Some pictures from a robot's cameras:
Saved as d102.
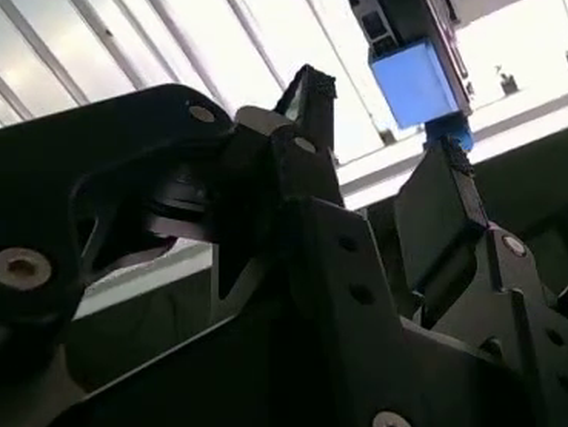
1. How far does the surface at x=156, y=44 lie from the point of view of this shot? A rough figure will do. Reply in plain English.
Estimated at 14 inches.
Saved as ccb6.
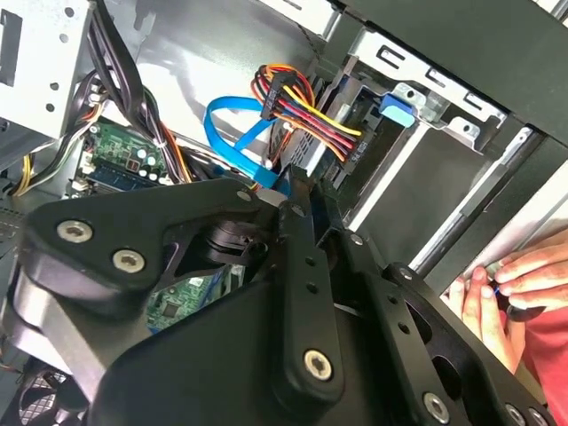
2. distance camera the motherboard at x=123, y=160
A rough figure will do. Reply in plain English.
It's about 12 inches away.
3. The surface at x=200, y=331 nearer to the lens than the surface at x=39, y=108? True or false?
True.
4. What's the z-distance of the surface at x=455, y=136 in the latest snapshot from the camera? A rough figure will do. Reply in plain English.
It's 7 inches away.
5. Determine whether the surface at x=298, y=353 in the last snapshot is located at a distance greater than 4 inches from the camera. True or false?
False.
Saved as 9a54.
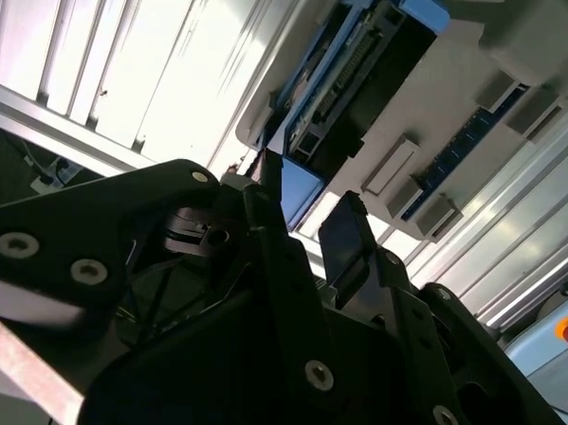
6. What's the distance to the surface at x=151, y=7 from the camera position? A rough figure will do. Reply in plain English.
Maybe 10 inches.
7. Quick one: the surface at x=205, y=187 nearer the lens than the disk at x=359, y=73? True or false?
True.
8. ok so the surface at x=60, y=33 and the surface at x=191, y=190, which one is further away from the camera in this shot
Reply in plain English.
The surface at x=60, y=33 sits farther back.
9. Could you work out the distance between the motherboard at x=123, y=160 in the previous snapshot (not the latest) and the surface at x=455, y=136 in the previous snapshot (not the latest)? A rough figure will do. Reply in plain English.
Around 11 inches, point to point.
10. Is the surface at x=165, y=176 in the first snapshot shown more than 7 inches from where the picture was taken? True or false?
False.
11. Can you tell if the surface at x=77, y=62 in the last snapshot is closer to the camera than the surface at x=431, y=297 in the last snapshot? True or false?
False.
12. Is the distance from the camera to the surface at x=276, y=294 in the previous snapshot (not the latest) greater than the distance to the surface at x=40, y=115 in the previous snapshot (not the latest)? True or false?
False.
